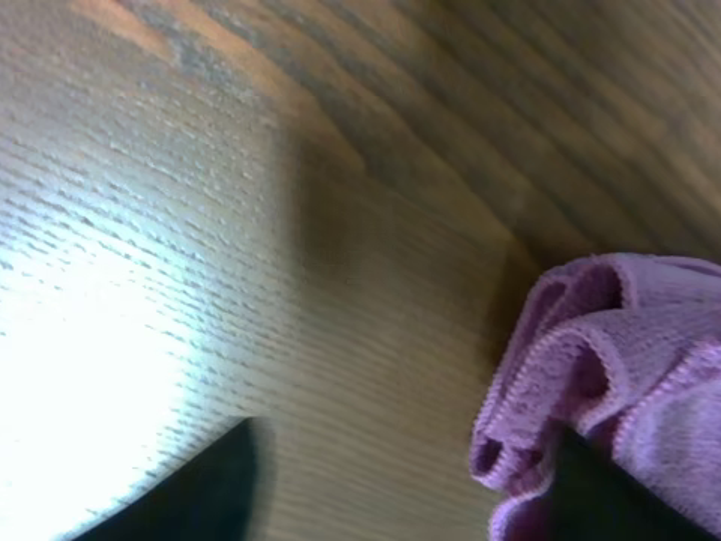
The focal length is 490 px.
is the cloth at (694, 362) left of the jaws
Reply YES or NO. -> NO.
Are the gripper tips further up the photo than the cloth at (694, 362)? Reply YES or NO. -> NO.
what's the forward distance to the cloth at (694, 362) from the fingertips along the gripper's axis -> 0.032 metres.
